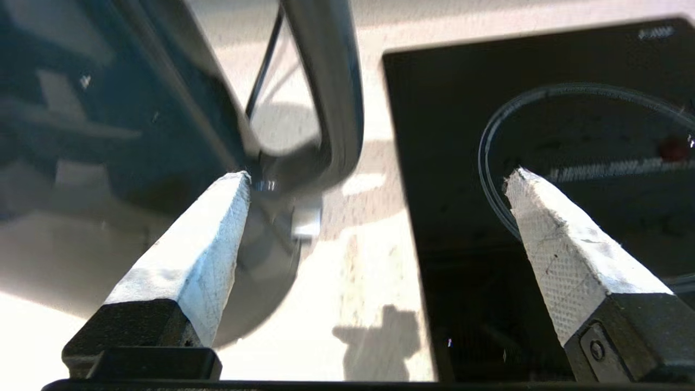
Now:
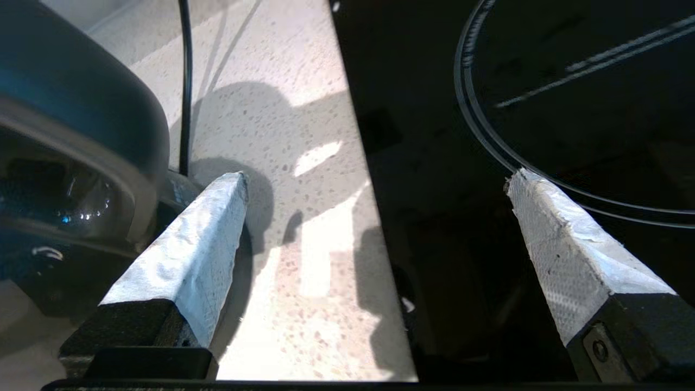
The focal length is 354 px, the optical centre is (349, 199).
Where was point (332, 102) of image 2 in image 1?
[379, 145]
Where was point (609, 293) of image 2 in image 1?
on the gripper
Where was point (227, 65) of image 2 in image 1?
[286, 85]
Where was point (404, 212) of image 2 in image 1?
[431, 239]
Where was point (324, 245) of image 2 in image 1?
[364, 250]
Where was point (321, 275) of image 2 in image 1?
[359, 271]
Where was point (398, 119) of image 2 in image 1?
[432, 172]
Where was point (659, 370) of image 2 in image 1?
on the gripper
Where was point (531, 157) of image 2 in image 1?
hidden
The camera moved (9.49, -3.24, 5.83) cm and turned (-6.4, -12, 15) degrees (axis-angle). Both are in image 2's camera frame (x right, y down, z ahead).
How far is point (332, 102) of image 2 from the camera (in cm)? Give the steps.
Same point in image 1: (379, 145)
Lens distortion: small
Without the rotation = (379, 145) rotated by (6.4, 12, -15) degrees = (435, 85)
Shift in x = 435 − 332 = 103 px
Pixels from centre = 435 − 349 = 86 px
Depth = (focal length × move right − pixels from centre × move ahead) / shift = (354 × 9.49 − 86 × 5.83) / 103 = (3359.46 − 501.38) / 103 = 2858.08 / 103 = 27.7 cm
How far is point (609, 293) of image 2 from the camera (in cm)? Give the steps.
Same point in image 1: it moves with the camera, so can't triangulate
Estimated depth ≈ 7.7 cm
